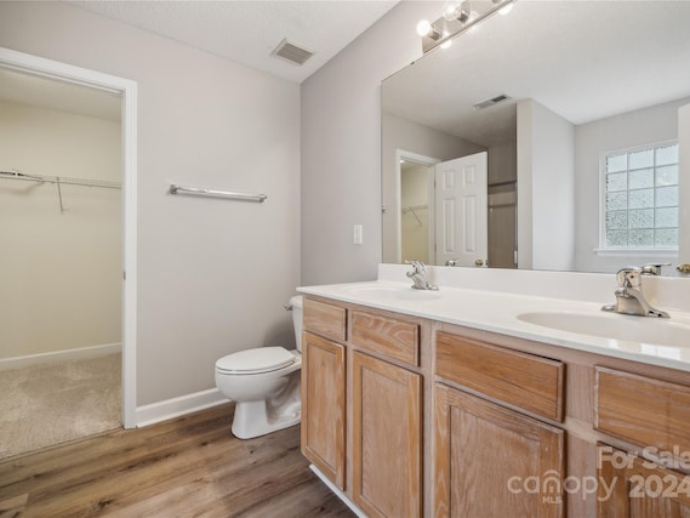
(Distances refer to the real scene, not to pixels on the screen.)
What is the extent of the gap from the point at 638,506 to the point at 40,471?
89.3 inches

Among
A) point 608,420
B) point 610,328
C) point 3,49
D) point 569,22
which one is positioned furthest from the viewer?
point 3,49

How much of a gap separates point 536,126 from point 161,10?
80.5 inches

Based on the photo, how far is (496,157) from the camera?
1.44 m

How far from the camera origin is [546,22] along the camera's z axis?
127 cm

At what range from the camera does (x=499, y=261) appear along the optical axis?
1426 mm

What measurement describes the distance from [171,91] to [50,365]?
266 cm

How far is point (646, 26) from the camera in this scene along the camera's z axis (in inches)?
41.5

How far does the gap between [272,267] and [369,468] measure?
1637mm

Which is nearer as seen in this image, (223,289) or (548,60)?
(548,60)

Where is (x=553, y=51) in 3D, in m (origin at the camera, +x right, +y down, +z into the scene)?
(0.78, -0.78, 1.26)

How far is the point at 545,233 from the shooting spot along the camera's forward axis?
1.29m

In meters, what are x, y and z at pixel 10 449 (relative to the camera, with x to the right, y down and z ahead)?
(-1.77, 1.01, 1.66)

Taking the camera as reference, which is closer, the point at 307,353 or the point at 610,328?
the point at 610,328

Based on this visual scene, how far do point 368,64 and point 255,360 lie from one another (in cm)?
190

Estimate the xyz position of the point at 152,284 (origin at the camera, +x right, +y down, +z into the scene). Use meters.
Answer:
(-1.21, 0.16, 2.00)

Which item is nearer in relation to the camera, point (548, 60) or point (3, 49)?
point (548, 60)

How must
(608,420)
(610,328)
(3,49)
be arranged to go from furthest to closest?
(3,49) > (610,328) > (608,420)

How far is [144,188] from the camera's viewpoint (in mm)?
1959

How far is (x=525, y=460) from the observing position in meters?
0.76

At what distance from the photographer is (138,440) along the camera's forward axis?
5.88 ft

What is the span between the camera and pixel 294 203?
2.61 meters

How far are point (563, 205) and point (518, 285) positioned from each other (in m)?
0.34
